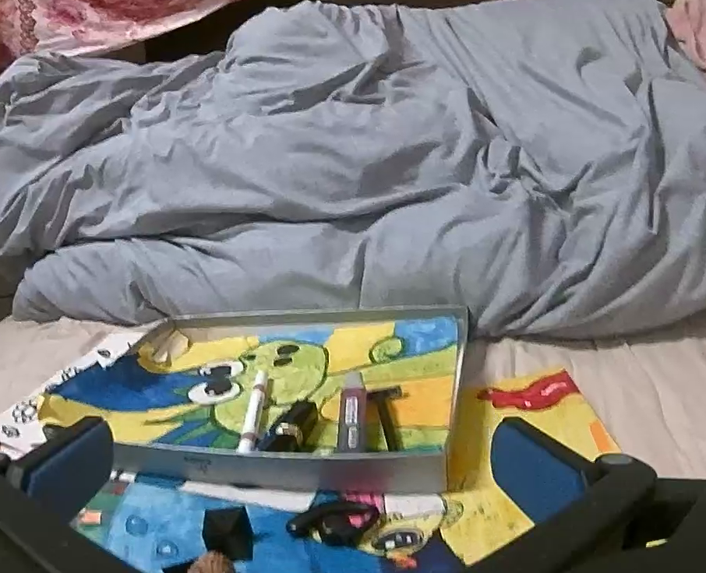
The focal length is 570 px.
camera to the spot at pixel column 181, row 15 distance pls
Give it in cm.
around 119.6cm
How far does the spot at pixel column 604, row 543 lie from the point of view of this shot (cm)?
around 6.9cm
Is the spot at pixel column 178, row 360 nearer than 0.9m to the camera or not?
yes
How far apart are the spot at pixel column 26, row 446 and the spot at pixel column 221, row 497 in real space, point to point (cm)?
around 23.2cm
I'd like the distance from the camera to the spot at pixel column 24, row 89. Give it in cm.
around 87.8cm
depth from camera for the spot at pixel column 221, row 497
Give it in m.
around 0.401m
